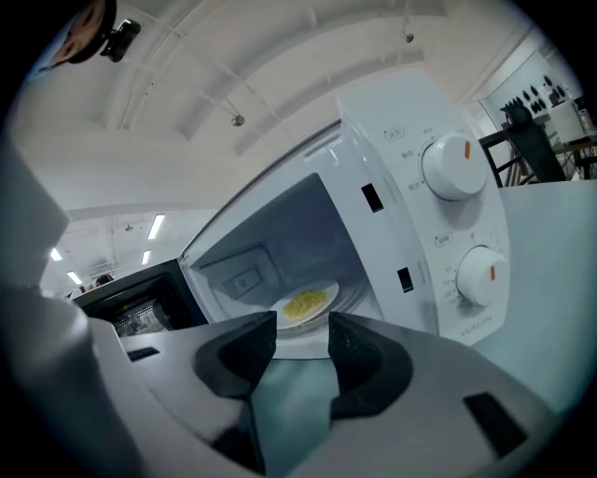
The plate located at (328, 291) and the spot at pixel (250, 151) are 408.9 centimetres apart.
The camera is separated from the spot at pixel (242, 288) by 35.5 centimetres.
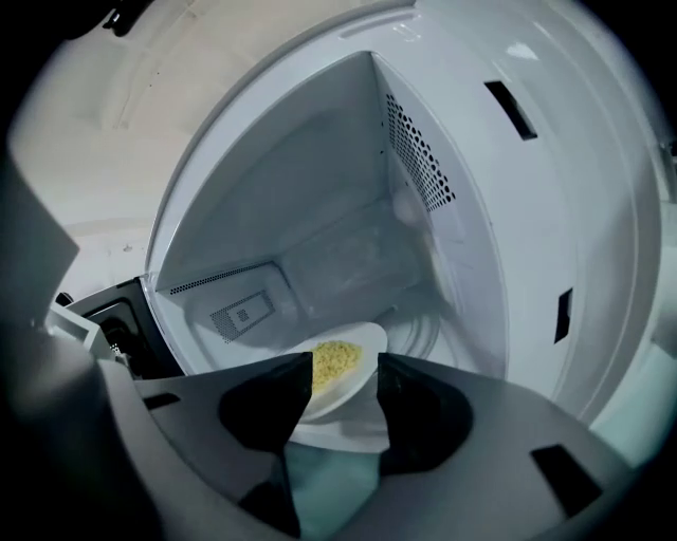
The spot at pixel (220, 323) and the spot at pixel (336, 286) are 24.1 centimetres apart.
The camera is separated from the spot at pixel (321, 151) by 8.7 centimetres.
